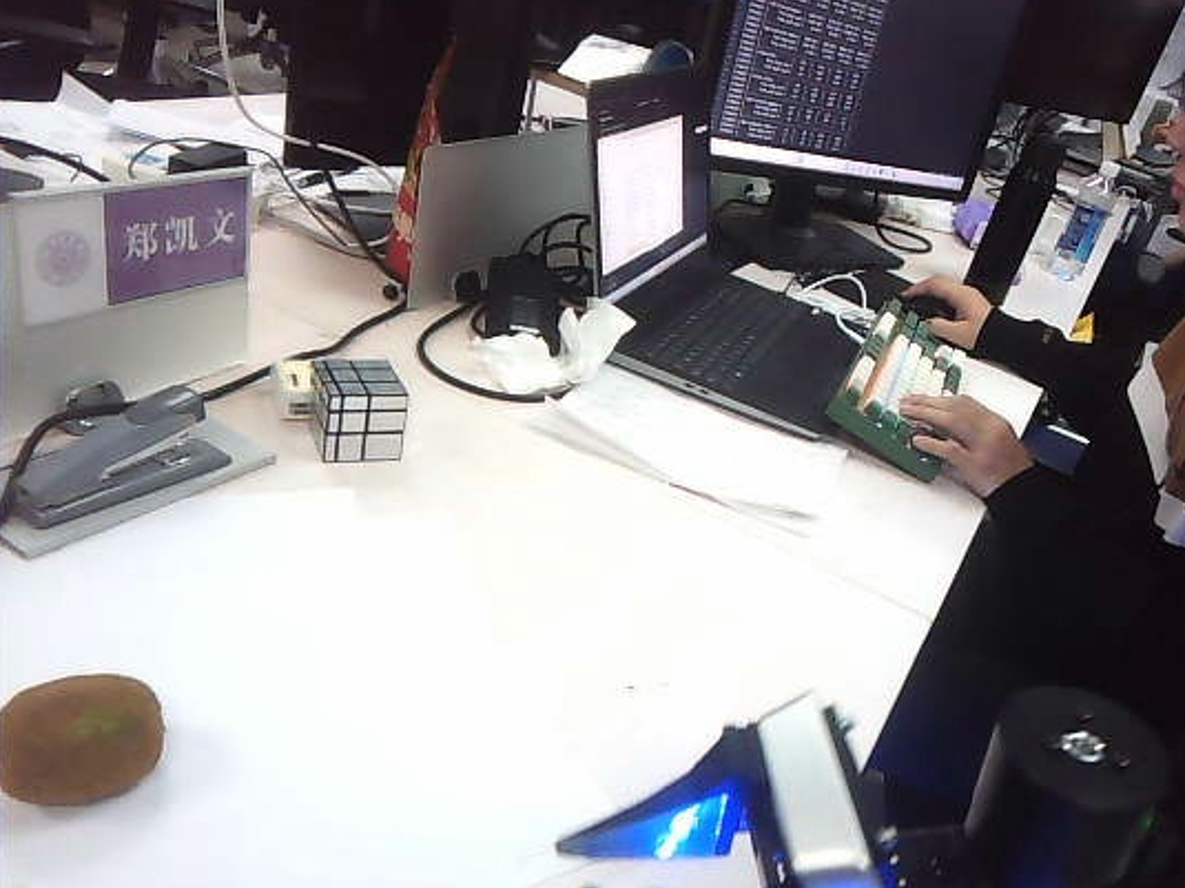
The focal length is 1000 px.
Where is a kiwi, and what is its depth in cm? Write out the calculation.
Position in the image: (80, 738)
Edges: (80, 676), (80, 804)
Apparent size = 804 − 676 = 128 px
Actual size ≈ 5.9 cm
Distance from the camera = focal length × actual size ÷ apparent size = 1000 × 5.9 ÷ 128 = 46.1 cm
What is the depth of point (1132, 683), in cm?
100.8
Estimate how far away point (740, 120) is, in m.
1.339
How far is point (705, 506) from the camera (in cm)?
85.4
